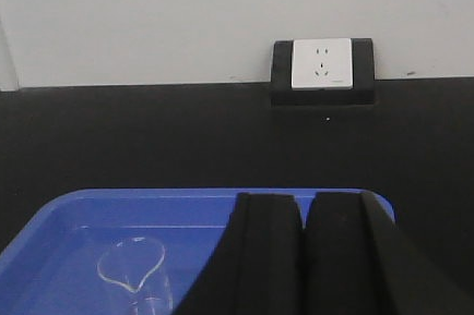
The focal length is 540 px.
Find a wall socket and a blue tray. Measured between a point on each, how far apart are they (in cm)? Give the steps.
Wall socket: pixel (321, 61), depth ≈ 77.4 cm
Blue tray: pixel (35, 312), depth ≈ 44.3 cm
Gap in the image plane ≈ 32.9 cm
Depth gap = 77.4 − 44.3 = 33.1 cm
Total distance = √(gap in the image plane² + depth gap²) = √(32.9² + 33.1²) = 46.7 cm
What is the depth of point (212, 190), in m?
0.524
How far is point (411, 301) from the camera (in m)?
0.077
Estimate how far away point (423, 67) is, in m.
0.820
